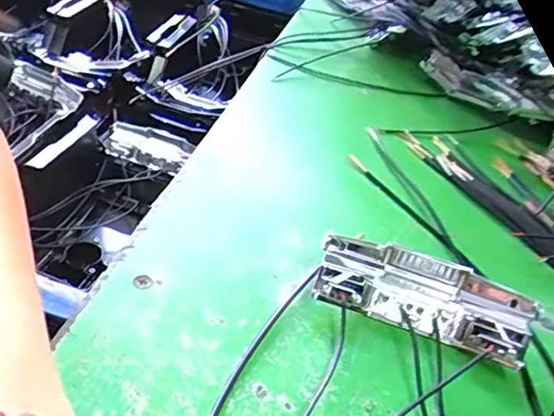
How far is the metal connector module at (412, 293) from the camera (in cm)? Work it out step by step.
Edge pixels: (322, 258), (531, 332)
Physical size ≈ 10.6 cm
Size in pixels = √((531 − 322)² + (332 − 258)²) = 222 px
Focal length ≈ 560 px
Depth = focal length × physical size ÷ size in pixels = 560 × 10.6 ÷ 222 = 26.7 cm
